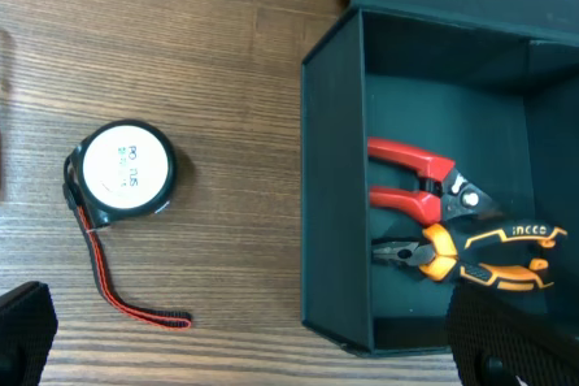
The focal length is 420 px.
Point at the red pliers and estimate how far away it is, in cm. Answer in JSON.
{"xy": [448, 198], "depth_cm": 29.5}
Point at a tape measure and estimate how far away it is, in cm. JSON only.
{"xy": [118, 167], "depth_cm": 22.4}
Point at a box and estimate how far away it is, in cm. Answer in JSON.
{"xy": [465, 66], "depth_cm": 29.7}
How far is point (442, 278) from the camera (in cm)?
28.2
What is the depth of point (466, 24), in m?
0.248
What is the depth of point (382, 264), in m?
0.288
